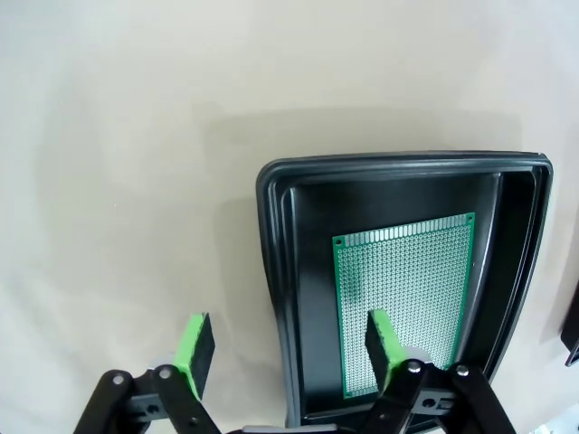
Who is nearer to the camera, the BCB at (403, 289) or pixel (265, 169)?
Pixel (265, 169)
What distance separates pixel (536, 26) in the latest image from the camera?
Approx. 124 mm
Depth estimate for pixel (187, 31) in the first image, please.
Approx. 115 mm
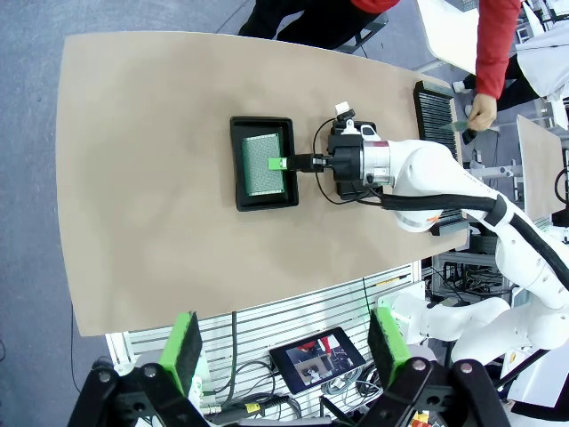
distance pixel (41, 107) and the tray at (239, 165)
Approx. 1168 mm
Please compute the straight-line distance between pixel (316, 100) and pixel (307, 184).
Approx. 206 mm
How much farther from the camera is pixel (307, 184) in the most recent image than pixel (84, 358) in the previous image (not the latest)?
558 mm
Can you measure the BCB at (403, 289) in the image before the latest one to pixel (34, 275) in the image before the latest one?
Approx. 207 mm
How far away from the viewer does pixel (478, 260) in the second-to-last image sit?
Approx. 167 mm
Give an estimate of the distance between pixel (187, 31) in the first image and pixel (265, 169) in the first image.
Approx. 70 mm
